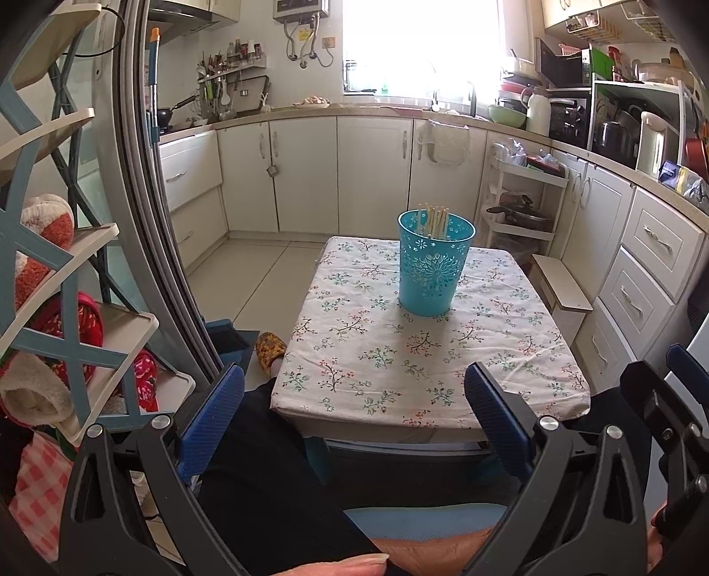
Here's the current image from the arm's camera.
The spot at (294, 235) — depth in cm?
159.8
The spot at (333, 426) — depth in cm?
32.5
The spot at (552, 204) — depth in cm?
103.8
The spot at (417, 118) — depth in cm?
109.8
